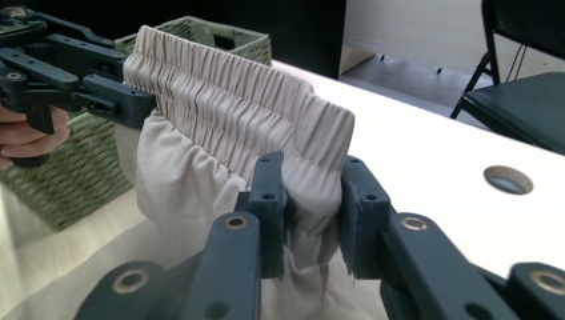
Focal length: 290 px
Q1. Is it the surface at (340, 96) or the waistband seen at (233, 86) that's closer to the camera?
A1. the waistband seen at (233, 86)

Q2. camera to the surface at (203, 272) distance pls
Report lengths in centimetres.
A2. about 5.3 centimetres

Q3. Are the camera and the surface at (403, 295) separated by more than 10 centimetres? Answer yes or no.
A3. no

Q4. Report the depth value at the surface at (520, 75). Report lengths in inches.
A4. about 47.0 inches

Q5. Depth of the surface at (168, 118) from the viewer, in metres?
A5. about 0.167 metres

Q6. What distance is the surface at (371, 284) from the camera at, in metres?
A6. about 0.265 metres

